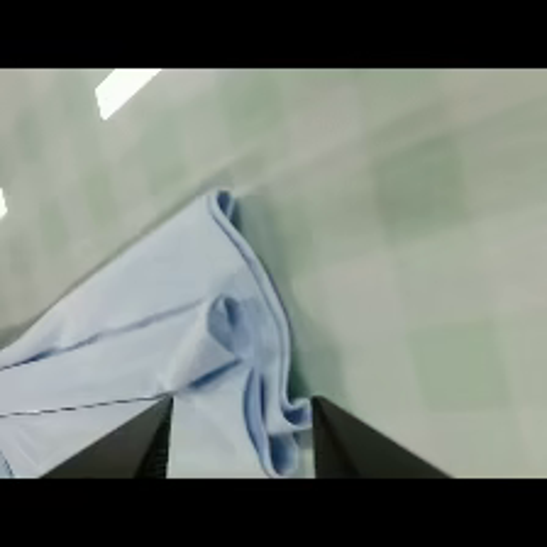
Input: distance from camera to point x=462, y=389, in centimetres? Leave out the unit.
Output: 24.7
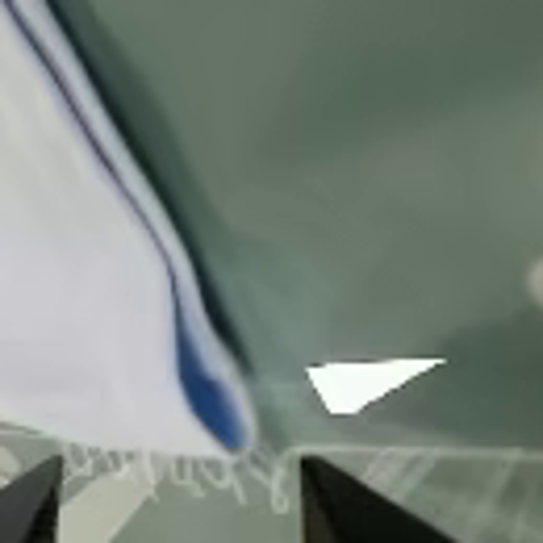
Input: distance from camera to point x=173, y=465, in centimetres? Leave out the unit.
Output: 23.7
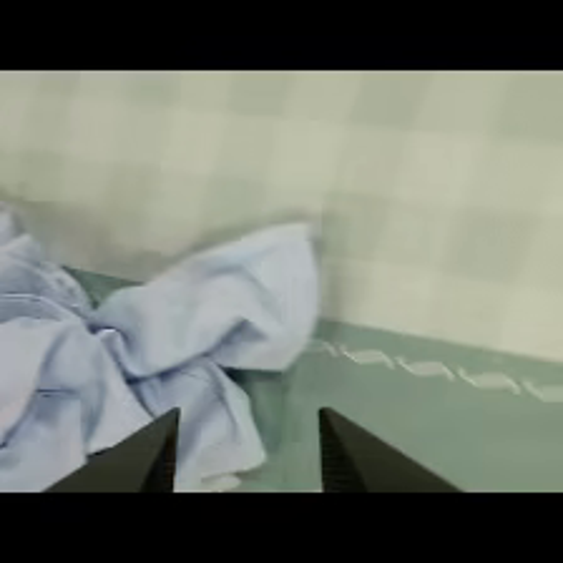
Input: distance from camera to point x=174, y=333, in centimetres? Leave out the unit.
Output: 39.0
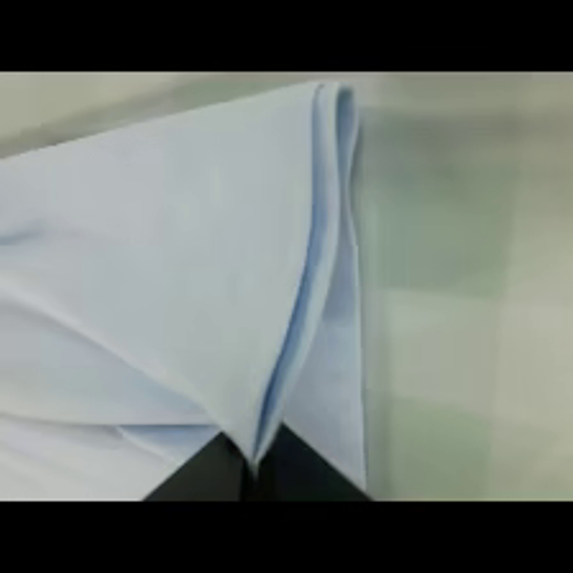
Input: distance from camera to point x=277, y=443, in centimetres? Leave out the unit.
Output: 16.7
